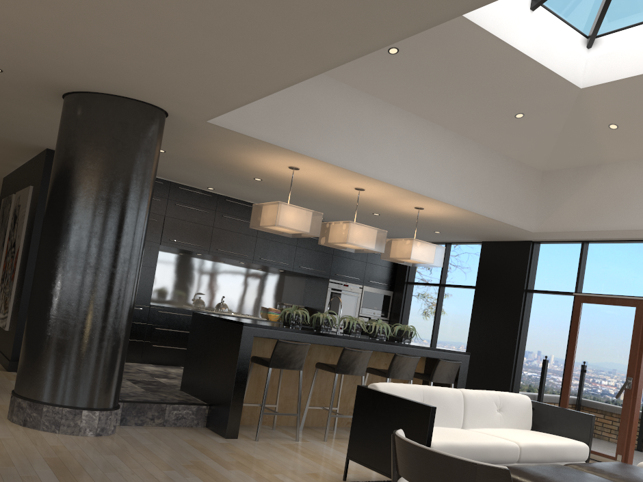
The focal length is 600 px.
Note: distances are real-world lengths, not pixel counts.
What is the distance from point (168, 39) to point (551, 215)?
561cm

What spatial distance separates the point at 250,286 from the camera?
32.1 ft

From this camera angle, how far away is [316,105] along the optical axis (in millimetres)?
5977

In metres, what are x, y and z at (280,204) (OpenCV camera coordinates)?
(-0.40, -0.36, 6.06)

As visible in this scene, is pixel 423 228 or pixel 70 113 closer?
pixel 70 113

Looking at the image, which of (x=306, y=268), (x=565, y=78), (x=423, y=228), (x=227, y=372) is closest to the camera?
(x=227, y=372)

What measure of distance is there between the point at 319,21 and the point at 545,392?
641 centimetres

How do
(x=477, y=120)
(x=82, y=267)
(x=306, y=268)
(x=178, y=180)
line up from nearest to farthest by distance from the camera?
(x=82, y=267) < (x=477, y=120) < (x=178, y=180) < (x=306, y=268)

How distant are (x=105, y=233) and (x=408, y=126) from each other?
341 cm

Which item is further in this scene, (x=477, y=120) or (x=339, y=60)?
(x=477, y=120)

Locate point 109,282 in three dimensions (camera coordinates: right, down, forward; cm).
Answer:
(-170, 33, 486)

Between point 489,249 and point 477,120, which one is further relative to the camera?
point 489,249

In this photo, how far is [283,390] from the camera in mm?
6370

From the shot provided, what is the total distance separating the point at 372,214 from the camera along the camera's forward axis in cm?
845

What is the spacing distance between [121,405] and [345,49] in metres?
3.61

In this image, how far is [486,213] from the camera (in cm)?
739

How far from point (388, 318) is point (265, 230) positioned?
4.60 m

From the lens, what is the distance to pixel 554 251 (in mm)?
8299

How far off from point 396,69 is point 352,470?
3738 millimetres

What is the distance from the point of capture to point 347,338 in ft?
20.1

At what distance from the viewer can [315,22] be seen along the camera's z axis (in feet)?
10.7

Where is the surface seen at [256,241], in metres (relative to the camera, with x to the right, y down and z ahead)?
(-0.97, 0.02, 9.08)

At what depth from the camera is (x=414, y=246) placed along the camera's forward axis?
7.10m
